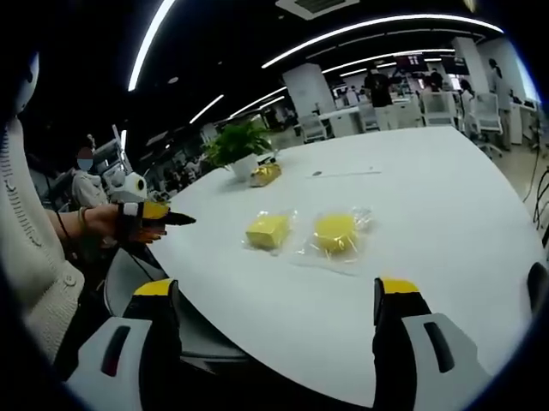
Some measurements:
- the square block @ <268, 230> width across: 3.9 in
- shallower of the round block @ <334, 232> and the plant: The round block
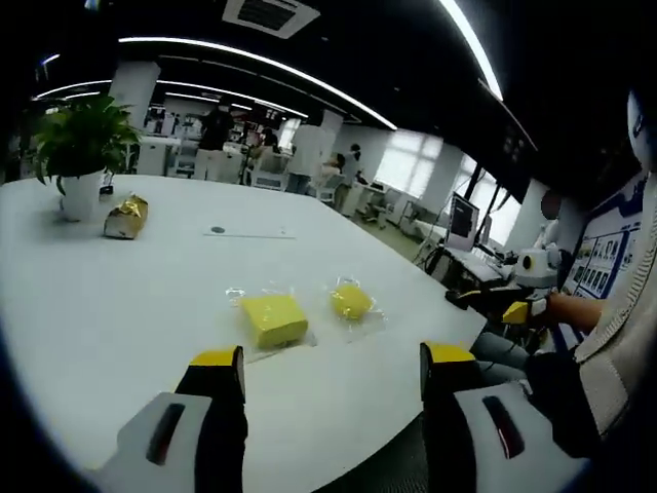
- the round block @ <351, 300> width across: 3.3 in
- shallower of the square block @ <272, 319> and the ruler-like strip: The square block
